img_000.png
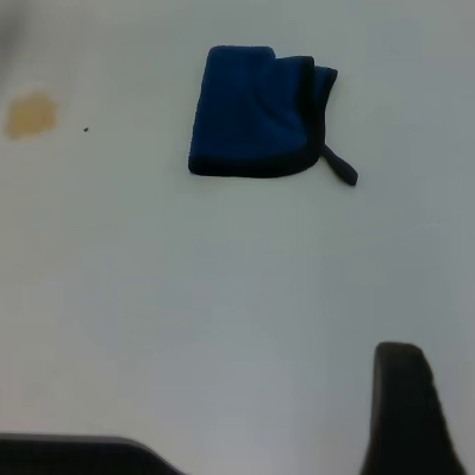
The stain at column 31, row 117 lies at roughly 599 millimeters from the camera.
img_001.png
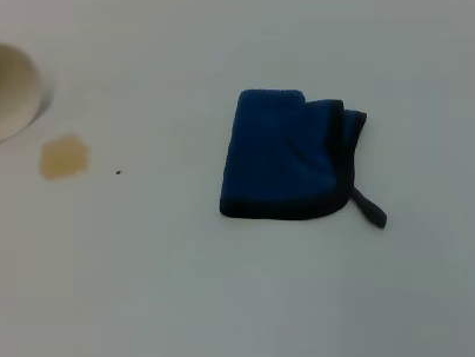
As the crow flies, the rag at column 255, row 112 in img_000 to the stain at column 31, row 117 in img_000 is 186 millimeters.
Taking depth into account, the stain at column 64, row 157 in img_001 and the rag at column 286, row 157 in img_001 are 187 millimeters apart.
